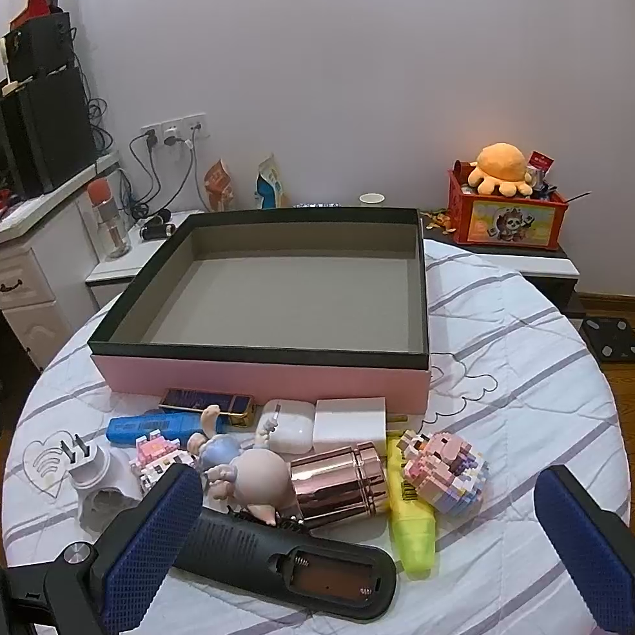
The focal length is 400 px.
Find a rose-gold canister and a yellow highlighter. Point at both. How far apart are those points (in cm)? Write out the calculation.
Rose-gold canister: pixel (339, 483), depth ~ 21.6 cm
Yellow highlighter: pixel (410, 521), depth ~ 22.2 cm
Difference in the image plane ~ 4.9 cm
Depth difference = 22.2 - 21.6 = 0.6 cm
Total distance = sqrt(difference in the image plane**2 + depth difference**2) = sqrt(4.9**2 + 0.6**2) = 4.9 cm
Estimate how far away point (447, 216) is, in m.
1.205
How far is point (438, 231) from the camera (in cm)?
115.0
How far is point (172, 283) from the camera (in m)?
0.414
